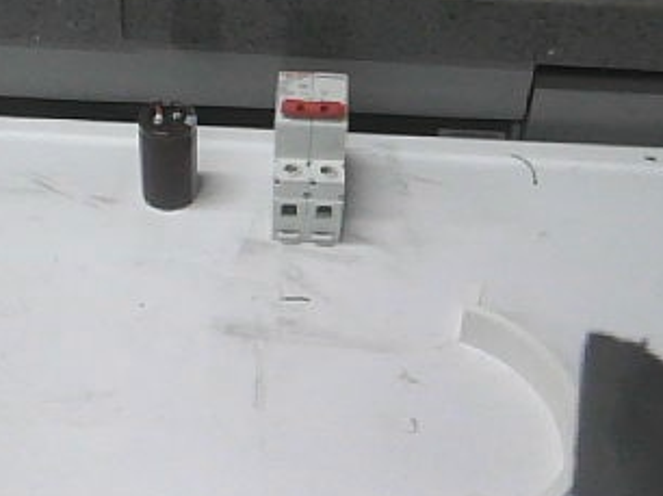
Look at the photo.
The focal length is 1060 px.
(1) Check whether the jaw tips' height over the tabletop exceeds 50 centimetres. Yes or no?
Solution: No
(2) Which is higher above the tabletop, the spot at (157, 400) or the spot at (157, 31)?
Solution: The spot at (157, 31)
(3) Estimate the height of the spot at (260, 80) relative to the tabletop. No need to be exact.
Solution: 3 centimetres
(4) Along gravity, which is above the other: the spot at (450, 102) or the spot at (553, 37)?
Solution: The spot at (553, 37)
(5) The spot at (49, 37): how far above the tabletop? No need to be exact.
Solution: 6 centimetres
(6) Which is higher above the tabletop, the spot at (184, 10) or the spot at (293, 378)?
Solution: The spot at (184, 10)
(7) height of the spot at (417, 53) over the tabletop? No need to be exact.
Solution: 6 centimetres
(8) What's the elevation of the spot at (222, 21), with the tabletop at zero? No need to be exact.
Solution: 7 centimetres
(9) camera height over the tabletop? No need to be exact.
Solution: 37 centimetres
